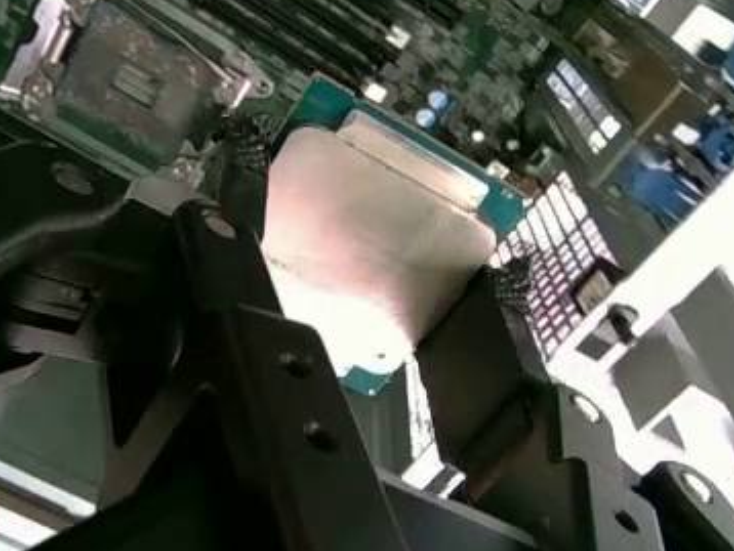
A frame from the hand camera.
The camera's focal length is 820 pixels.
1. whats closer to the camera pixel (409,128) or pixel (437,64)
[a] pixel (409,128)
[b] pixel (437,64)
a
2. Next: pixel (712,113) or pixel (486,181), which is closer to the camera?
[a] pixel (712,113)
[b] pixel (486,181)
b
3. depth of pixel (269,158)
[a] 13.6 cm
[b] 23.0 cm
a
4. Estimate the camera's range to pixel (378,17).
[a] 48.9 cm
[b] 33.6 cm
b
